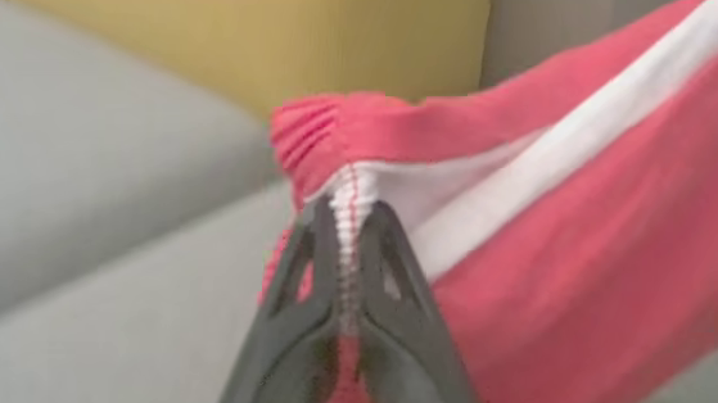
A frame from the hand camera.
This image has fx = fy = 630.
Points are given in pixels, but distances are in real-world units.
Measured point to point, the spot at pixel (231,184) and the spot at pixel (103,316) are 29.2 cm apart.
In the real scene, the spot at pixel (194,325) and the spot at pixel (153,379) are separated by 4.4 cm, point to point.
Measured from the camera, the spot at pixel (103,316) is 40.6 cm away.
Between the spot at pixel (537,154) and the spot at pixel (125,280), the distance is 37.3 cm.
